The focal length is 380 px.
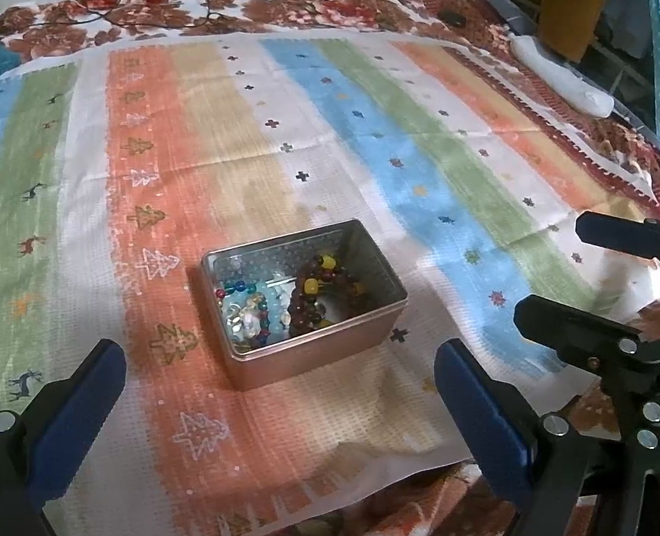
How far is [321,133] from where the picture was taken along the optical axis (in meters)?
0.509

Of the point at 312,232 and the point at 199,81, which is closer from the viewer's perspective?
the point at 312,232

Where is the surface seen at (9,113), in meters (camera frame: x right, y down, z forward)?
(-0.519, -0.248, 0.423)

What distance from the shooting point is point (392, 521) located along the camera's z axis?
16.9 cm

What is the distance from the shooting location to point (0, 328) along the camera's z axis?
9.70 inches

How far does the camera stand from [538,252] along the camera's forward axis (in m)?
0.453

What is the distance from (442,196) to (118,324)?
404 mm

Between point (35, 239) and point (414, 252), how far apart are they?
0.403 metres

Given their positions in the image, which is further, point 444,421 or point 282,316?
point 282,316

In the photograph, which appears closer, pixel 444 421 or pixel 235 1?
pixel 444 421

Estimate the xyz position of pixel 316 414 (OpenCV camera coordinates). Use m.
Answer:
(-0.008, 0.114, 0.282)

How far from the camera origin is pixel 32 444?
56 mm

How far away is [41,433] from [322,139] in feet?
1.622

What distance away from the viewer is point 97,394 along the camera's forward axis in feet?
0.285

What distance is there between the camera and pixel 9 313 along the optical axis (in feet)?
0.845

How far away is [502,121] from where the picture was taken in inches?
26.82

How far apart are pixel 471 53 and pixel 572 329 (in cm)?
108.8

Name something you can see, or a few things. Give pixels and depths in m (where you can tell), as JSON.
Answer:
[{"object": "striped cloth", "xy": [73, 176], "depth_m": 0.373}, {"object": "dark brown bead bracelet", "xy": [326, 298]}, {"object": "rectangular metal tin", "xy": [323, 344], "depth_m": 0.274}]
